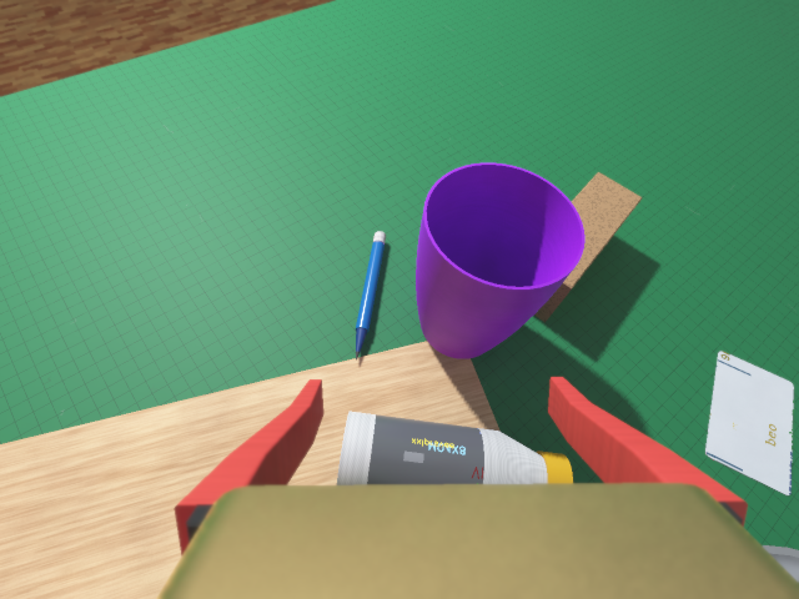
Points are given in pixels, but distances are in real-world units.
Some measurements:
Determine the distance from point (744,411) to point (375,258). 27.8 centimetres
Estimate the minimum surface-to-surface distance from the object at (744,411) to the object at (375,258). 23.4 centimetres
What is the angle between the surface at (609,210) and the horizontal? 0°
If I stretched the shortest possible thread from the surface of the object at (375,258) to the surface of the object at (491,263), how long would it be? 3.2 centimetres
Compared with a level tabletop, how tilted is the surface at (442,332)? 81°
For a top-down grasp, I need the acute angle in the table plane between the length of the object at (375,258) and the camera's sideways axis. 83°
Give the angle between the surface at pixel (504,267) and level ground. 81°
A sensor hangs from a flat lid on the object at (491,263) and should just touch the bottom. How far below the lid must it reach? 10.5 centimetres
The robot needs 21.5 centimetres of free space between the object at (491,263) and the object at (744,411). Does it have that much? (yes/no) No
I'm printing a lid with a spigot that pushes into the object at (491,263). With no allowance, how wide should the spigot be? 8.0 centimetres
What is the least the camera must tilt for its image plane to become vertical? 59°
